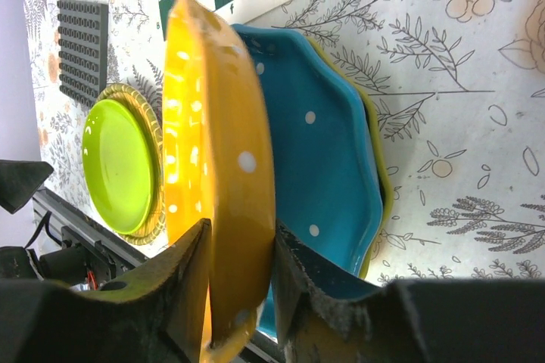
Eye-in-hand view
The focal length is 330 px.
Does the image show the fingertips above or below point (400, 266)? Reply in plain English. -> In the image, the fingertips are above point (400, 266).
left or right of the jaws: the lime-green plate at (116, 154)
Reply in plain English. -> Left.
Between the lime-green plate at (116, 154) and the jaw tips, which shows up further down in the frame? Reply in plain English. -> In the frame, the jaw tips appear further down.
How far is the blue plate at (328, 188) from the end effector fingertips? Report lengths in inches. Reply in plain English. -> It's 2.1 in.
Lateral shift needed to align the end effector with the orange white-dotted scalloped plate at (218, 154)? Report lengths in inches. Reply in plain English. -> 0.3 in left to line up with the orange white-dotted scalloped plate at (218, 154).
